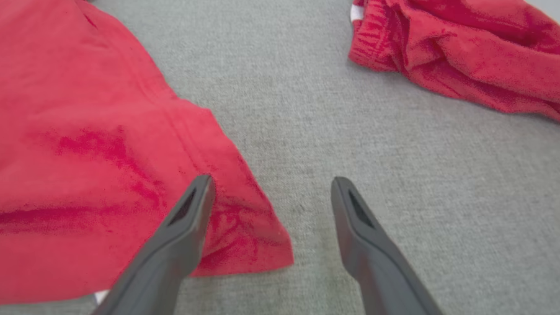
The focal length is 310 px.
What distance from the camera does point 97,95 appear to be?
0.537 feet

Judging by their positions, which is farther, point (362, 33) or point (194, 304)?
point (362, 33)

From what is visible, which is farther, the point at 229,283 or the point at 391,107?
the point at 391,107

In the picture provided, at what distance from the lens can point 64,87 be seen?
164 mm

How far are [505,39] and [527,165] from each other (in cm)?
7.9

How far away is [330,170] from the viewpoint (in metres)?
0.155

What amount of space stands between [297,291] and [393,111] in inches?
4.58

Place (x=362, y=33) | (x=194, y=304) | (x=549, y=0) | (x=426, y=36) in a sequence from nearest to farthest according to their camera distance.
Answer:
(x=194, y=304) < (x=426, y=36) < (x=362, y=33) < (x=549, y=0)

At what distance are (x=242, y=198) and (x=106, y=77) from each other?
11.7 cm

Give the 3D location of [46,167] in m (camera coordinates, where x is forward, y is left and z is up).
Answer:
(0.136, 0.107, -0.005)

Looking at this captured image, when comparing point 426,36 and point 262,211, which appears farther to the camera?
point 426,36

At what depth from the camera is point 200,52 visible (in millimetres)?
206

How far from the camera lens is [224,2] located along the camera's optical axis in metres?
0.257

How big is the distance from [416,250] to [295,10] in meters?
0.206

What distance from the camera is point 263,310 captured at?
12.1 cm

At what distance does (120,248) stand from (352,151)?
0.118 metres

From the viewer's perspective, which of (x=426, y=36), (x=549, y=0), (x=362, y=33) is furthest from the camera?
(x=549, y=0)

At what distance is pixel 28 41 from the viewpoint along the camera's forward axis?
0.595ft

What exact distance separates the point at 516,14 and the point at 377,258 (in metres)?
0.185

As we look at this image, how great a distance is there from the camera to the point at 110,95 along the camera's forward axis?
0.543 ft

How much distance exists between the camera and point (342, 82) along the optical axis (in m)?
0.194

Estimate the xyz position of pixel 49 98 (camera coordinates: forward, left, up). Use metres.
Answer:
(0.159, 0.125, 0.032)

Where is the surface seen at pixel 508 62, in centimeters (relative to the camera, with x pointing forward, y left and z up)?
(17.0, -13.1, 5.4)
